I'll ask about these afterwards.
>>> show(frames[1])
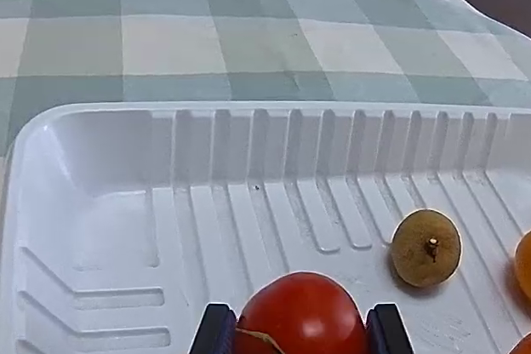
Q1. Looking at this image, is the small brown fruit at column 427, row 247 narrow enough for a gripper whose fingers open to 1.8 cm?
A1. No

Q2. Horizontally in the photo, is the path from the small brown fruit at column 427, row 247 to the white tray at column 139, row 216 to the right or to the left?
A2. Left

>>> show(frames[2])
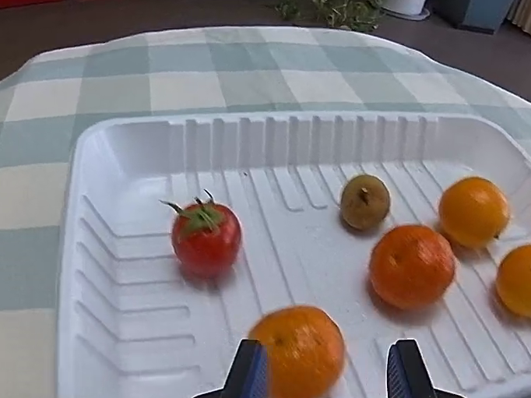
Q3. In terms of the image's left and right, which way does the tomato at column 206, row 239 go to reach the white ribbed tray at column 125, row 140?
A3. Left

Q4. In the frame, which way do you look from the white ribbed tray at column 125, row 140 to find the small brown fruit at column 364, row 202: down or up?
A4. Down

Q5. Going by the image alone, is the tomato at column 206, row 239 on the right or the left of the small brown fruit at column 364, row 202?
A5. Left

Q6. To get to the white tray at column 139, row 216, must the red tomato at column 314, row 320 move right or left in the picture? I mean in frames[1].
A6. Left

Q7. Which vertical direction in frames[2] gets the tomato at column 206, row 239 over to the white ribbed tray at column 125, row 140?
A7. Up

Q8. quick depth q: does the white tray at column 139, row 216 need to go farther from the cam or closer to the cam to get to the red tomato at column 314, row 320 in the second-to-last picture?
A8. Closer

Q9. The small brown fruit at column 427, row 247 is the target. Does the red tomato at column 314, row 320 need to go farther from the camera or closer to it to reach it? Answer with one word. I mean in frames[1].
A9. Farther

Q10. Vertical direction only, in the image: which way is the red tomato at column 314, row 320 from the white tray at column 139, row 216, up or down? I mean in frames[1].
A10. Down

